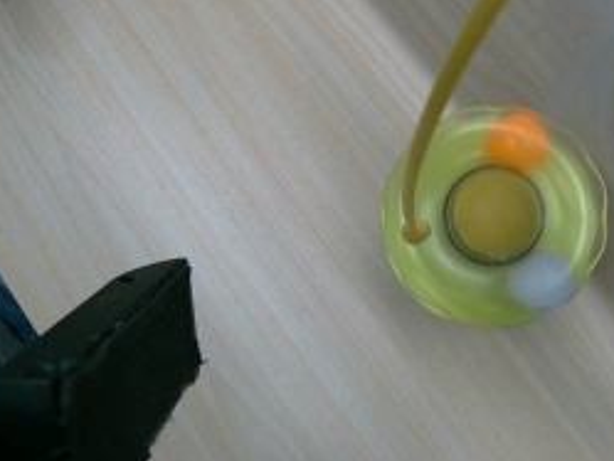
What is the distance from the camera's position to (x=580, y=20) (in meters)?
0.242

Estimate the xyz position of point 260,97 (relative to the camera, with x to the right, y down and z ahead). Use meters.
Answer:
(-0.022, -0.067, 0.277)

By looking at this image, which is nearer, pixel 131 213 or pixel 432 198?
pixel 432 198

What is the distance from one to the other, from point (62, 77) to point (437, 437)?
0.265 meters

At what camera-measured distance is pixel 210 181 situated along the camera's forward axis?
27.9 cm

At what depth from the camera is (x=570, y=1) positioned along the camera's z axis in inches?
9.61

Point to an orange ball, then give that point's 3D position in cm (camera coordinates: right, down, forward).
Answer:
[519, 141], at (7.9, -3.3, 19.2)

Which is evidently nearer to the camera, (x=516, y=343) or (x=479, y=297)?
(x=479, y=297)

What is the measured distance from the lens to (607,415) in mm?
226

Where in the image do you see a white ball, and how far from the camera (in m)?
[543, 282], 0.187 m

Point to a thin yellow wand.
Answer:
(464, 57)

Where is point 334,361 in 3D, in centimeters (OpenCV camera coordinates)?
(1.4, 6.3, 25.7)

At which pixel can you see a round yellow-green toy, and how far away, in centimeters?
(494, 215), 19.3 centimeters

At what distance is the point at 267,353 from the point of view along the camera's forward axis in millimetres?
265

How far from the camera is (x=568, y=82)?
0.242m

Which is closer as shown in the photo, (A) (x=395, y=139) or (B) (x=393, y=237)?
(B) (x=393, y=237)

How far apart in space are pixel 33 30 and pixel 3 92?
0.036m

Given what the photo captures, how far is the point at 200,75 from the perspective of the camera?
28.5cm

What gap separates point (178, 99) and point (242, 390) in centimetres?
15.0

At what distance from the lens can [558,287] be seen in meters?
0.186
